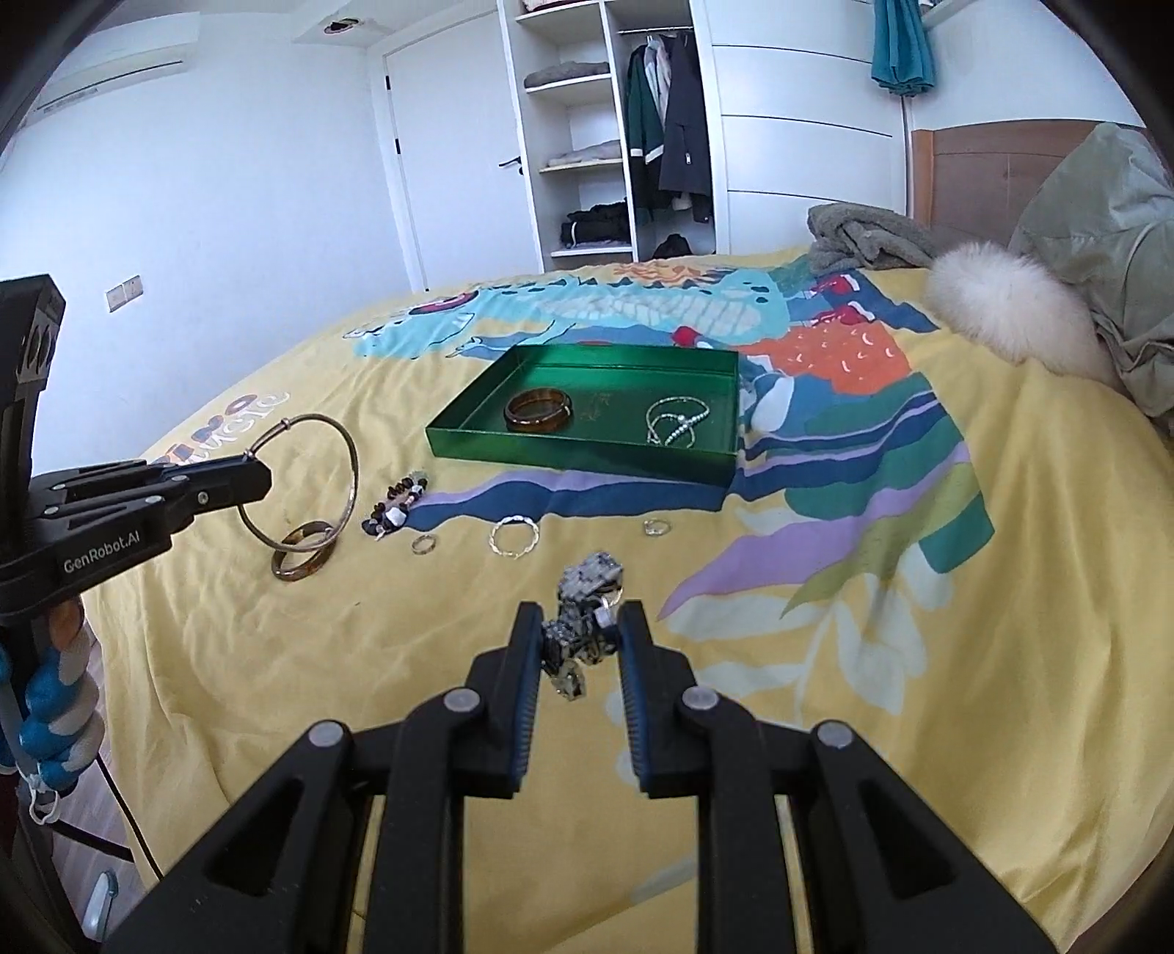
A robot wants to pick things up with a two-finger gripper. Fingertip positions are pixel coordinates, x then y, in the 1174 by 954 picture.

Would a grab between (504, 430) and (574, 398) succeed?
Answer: Yes

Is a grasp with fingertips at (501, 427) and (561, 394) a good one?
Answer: Yes

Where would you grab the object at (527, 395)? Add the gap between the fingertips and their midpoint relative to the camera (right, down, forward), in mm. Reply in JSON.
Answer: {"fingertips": [[498, 421], [577, 402]], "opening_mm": 90, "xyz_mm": [-47, -90, 488]}

